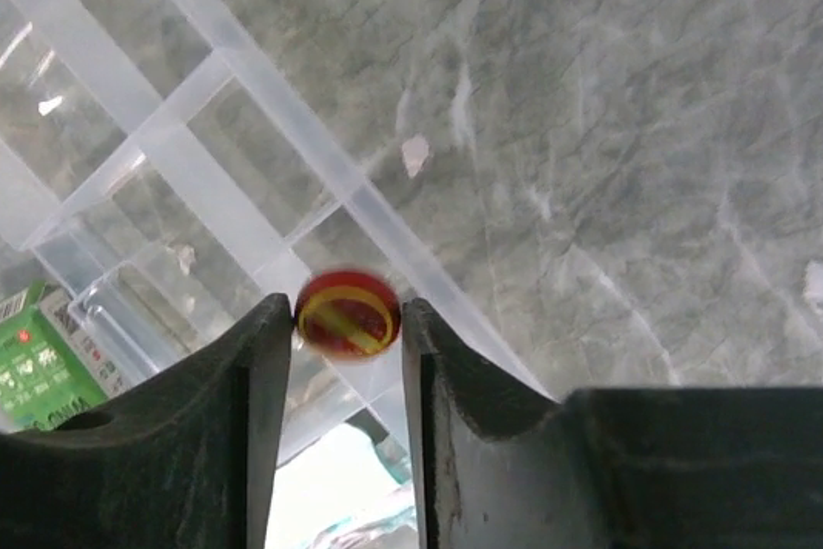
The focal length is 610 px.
[request] State whether the green box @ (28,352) appears left or right of the gripper.
[reply] left
[request] In this picture, how far from the camera is the green box? A rough figure will do.
[reply] 170 millimeters
